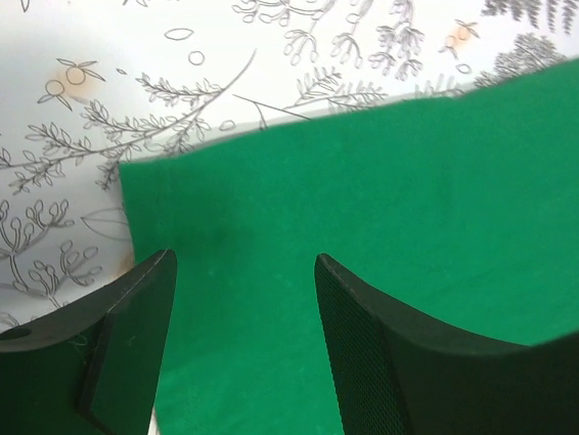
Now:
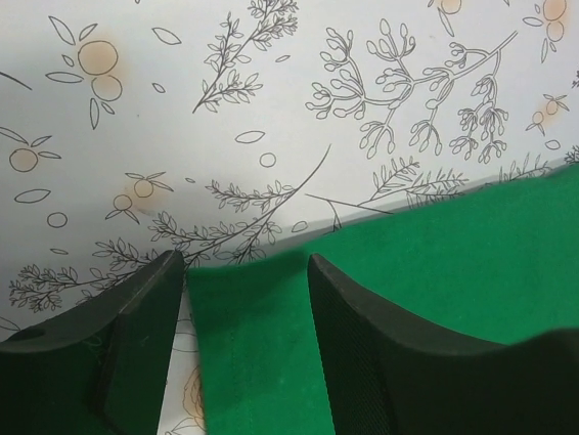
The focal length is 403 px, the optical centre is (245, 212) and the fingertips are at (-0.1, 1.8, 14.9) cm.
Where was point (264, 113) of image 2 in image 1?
[193, 11]
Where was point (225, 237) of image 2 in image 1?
[156, 130]
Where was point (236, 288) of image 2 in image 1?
[167, 180]
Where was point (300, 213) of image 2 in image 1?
[228, 112]
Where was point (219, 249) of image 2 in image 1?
[150, 141]
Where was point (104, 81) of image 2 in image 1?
out of view
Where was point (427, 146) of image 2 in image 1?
[347, 59]
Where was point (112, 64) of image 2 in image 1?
out of view
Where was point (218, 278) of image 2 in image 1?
[149, 169]
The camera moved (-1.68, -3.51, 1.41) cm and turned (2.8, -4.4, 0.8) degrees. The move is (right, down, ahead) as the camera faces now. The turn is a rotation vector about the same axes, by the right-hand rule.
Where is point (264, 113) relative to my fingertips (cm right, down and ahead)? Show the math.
Match in image 1: (193, 11)
Lens distortion: small
Corrected for the turn = (193, 11) rotated by (-2.8, 4.4, -0.8) degrees = (222, 37)
Parallax in y = 37 − 113 = -76 px
Pixels from centre = 37 − 212 = -175 px
Depth = (focal length × move down − pixels from centre × move ahead) ÷ parallax = (403 × (-3.51) − (-175) × 1.41) ÷ (-76) = (-1414.53 − (-246.75)) ÷ (-76) = -1167.78 ÷ (-76) = 15.4 cm
Right of the camera = (x − centre x) × depth ÷ focal length = (264 − 245) × 15.4 ÷ 403 = 0.7 cm
Down from the camera = (y − centre y) × depth ÷ focal length = (113 − 212) × 15.4 ÷ 403 = -3.8 cm
Offset = (right, down, depth) − fingertips = (0.7, -3.8, 15.4) − (-0.1, 1.8, 14.9) = (0.8, -5.6, 0.5) cm
Between the fingers? no
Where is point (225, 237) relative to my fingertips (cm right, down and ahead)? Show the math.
Match in image 1: (156, 130)
Lens distortion: small
Corrected for the turn = (156, 130) rotated by (-2.8, 4.4, -0.8) degrees = (188, 152)
Parallax in y = 152 − 237 = -85 px
Pixels from centre = 152 − 212 = -60 px
Depth = (focal length × move down − pixels from centre × move ahead) ÷ parallax = (403 × (-3.51) − (-60) × 1.41) ÷ (-85) = (-1414.53 − (-84.6)) ÷ (-85) = -1329.93 ÷ (-85) = 15.6 cm
Right of the camera = (x − centre x) × depth ÷ focal length = (225 − 245) × 15.6 ÷ 403 = -0.8 cm
Down from the camera = (y − centre y) × depth ÷ focal length = (237 − 212) × 15.6 ÷ 403 = 1.0 cm
Offset = (right, down, depth) − fingertips = (-0.8, 1.0, 15.6) − (-0.1, 1.8, 14.9) = (-0.7, -0.8, 0.7) cm
Between the fingers? maybe
